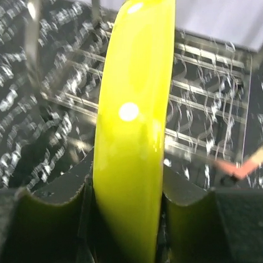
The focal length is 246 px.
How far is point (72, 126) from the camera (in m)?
0.493
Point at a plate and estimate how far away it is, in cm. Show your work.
Position in the image: (134, 127)
Edge pixels: (98, 111), (165, 117)
Apparent span = √((165 − 98)² + (117 − 111)²) = 67 px
Physical span ≈ 2.2 cm
Depth = focal length × physical span / apparent span = 246 × 2.2 / 67 = 8.1 cm
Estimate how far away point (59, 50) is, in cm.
61.4
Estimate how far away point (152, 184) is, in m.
0.076
